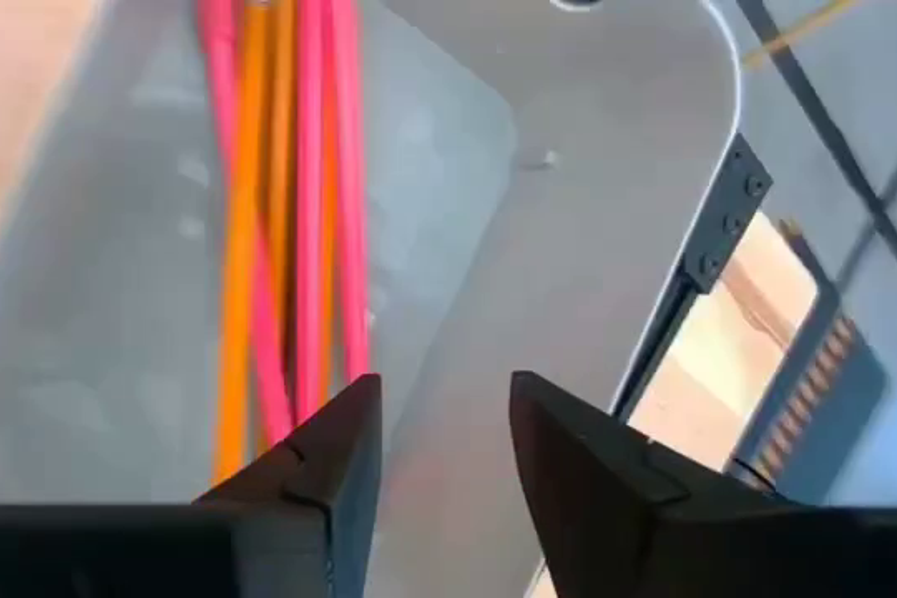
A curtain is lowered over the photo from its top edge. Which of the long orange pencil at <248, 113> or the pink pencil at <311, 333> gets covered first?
the long orange pencil
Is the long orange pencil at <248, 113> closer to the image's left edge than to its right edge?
yes
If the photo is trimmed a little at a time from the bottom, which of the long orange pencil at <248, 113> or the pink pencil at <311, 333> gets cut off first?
the pink pencil
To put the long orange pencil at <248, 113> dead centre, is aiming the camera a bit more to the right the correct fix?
no
